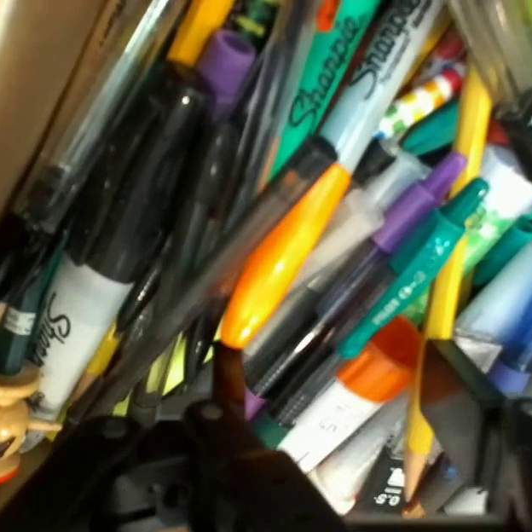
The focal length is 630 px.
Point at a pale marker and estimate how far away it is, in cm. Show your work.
Position in the image: (374, 84)
Opposite edges: (360, 66), (399, 88)
Apparent size = sqrt((399 - 360)^2 + (88 - 66)^2) = 45 px
Actual size ≈ 1.1 cm
Distance from the camera = focal length * actual size / apparent size = 630 * 1.1 / 45 = 15.4 cm
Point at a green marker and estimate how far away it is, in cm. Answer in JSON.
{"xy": [325, 80], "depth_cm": 14.2}
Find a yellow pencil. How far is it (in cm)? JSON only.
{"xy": [442, 299], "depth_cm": 16.5}
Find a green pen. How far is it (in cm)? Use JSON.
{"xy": [413, 273], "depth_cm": 16.1}
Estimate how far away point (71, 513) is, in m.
0.094
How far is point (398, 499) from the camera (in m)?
0.201
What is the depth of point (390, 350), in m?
0.184
